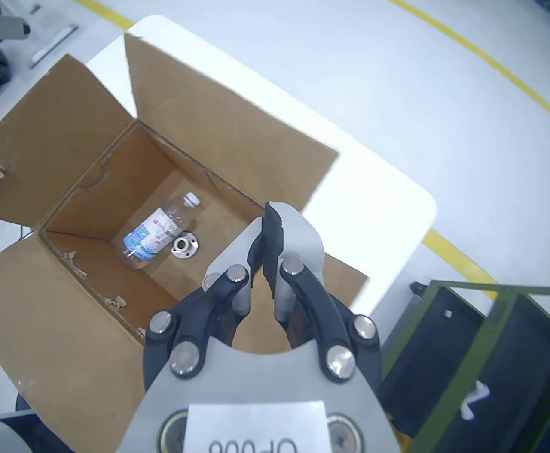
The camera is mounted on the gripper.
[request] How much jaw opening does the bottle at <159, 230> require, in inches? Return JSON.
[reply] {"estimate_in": 2.5}
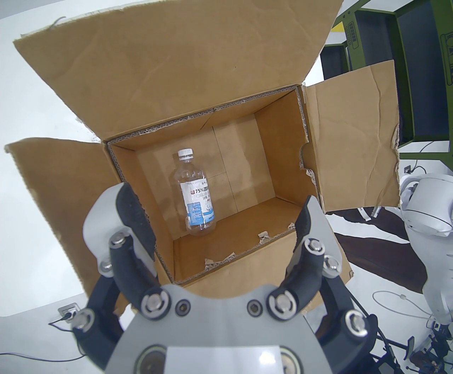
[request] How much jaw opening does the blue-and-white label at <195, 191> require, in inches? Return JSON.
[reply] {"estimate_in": 2.1}
